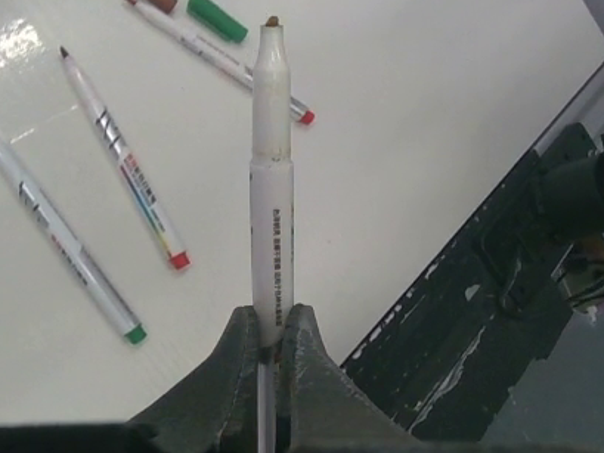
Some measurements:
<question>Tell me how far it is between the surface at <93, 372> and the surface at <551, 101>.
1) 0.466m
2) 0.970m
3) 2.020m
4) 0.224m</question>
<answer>1</answer>
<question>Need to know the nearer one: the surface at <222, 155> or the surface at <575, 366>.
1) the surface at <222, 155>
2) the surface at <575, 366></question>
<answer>1</answer>
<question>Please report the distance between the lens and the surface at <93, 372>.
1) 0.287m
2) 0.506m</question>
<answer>1</answer>
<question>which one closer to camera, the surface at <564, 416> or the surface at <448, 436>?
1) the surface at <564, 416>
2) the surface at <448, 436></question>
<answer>2</answer>
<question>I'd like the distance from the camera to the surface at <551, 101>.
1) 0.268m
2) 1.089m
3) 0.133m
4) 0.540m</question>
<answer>4</answer>
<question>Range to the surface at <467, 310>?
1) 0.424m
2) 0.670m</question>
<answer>1</answer>
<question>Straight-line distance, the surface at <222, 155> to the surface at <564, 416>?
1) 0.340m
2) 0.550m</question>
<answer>1</answer>
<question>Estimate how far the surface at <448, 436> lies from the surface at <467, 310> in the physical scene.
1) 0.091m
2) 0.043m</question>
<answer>1</answer>
